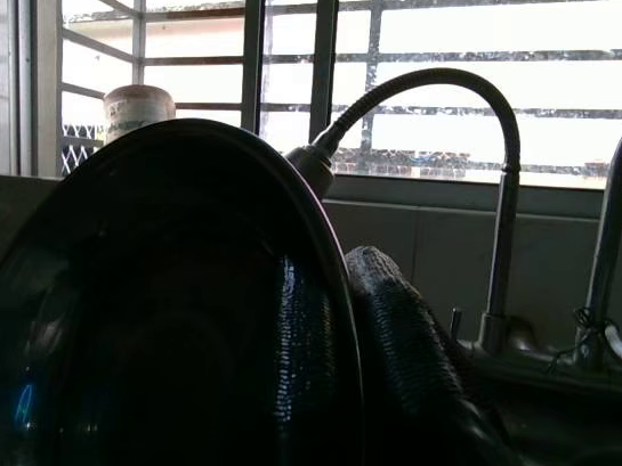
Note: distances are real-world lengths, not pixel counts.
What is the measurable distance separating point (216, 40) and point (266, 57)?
10.0 centimetres

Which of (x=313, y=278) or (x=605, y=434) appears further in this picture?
(x=605, y=434)

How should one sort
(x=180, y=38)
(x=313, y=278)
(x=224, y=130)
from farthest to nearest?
(x=180, y=38)
(x=224, y=130)
(x=313, y=278)

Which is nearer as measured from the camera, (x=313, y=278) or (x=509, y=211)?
(x=313, y=278)

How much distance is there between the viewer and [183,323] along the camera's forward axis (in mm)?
155

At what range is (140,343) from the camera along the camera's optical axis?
16.0cm

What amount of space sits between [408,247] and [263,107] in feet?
0.967

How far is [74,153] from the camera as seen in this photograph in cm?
82.9

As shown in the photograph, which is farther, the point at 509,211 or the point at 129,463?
the point at 509,211

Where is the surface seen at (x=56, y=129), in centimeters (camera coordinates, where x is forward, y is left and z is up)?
(80.3, 45.6, 18.6)

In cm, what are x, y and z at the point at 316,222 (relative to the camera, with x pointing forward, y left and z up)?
(8.4, -0.1, 0.2)

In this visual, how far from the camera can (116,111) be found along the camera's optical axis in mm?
716

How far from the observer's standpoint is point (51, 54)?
0.768 m

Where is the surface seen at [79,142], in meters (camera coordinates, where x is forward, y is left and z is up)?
(0.830, 0.427, 0.166)

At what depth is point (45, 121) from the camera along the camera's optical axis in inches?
31.02

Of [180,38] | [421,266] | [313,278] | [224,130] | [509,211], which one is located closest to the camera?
[313,278]

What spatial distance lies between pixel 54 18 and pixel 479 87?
0.733 metres

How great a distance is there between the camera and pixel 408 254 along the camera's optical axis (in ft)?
1.711

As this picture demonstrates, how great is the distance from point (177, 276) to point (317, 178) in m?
0.161

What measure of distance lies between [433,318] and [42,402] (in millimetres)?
149

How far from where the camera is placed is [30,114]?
772mm

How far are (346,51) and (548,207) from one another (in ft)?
1.024

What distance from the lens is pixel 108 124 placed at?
727 millimetres
